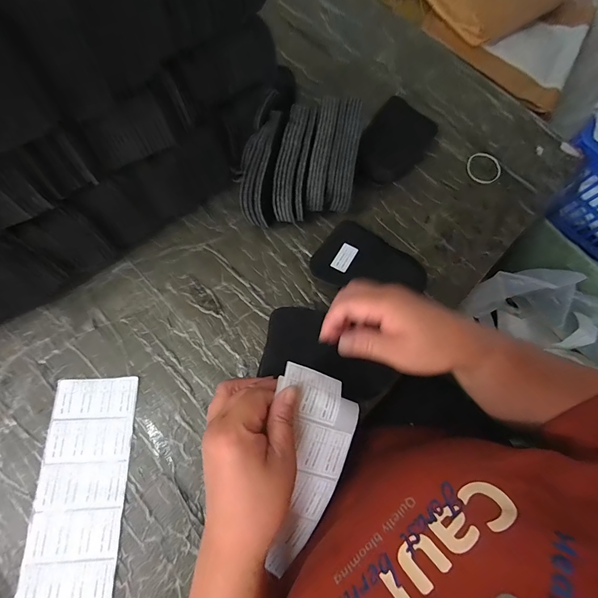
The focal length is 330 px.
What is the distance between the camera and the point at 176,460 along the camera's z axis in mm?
349

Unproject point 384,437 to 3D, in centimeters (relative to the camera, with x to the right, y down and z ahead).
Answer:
(11.5, 18.4, 44.0)

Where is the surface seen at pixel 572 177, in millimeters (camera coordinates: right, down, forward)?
(472, -209, 567)

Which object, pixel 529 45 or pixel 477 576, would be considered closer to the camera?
pixel 477 576

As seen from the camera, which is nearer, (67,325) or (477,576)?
(477,576)

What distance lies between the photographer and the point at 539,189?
53.0cm

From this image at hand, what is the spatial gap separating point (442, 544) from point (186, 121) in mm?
422

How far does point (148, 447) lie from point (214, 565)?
16.3cm

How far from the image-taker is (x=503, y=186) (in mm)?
521

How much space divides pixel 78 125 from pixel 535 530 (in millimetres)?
440

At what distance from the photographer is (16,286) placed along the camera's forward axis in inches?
13.95

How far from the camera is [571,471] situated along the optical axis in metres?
0.224

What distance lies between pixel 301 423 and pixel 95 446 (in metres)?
0.231

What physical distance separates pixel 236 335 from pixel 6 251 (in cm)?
24.0

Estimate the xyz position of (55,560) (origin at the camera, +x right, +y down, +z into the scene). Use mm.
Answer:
(-228, 245, 308)

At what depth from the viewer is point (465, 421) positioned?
1.392 ft

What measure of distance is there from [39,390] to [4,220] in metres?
0.185

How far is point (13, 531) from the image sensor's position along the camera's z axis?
315 millimetres

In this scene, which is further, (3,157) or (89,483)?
(89,483)

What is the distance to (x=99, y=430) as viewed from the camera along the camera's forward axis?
351 mm

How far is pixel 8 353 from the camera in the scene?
36.7 cm

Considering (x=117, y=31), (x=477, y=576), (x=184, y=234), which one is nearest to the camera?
(x=477, y=576)

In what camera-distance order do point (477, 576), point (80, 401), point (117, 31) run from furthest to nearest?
point (80, 401) > point (117, 31) > point (477, 576)
